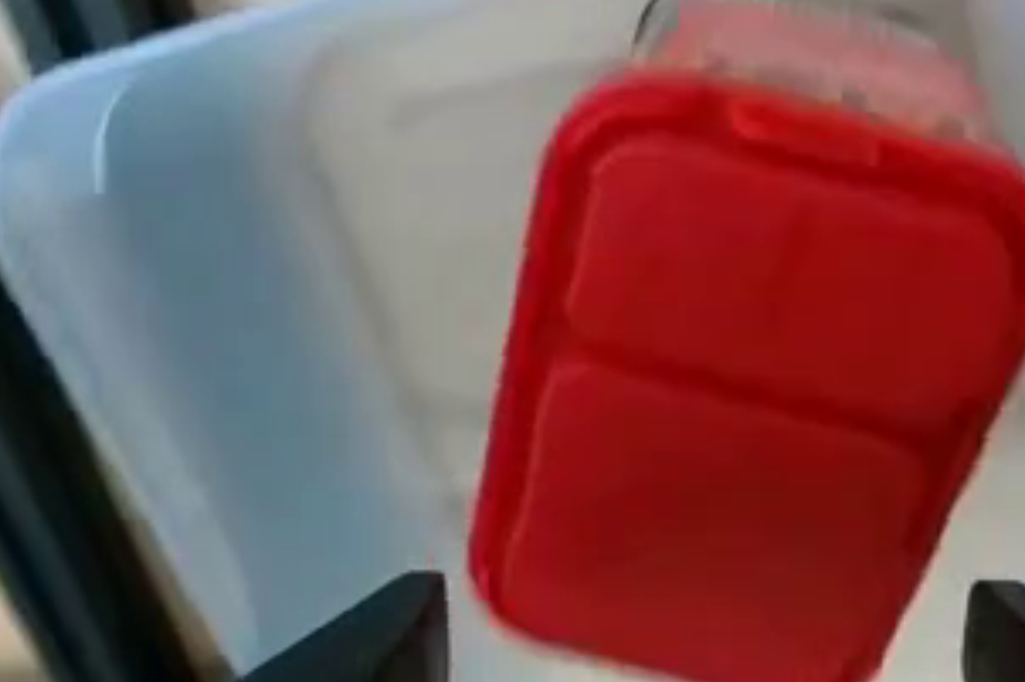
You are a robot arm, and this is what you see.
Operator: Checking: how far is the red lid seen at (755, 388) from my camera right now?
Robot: 104 millimeters
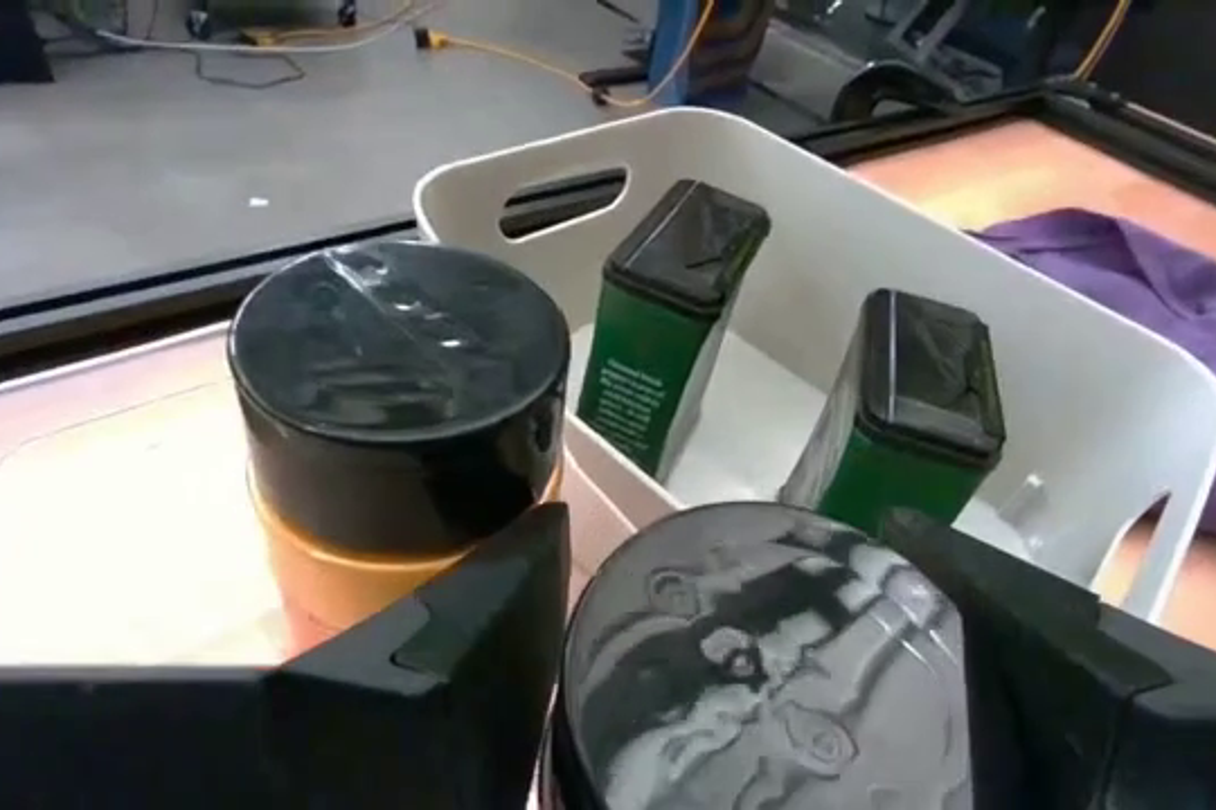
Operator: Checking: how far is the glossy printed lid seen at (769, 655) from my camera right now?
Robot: 78 millimeters
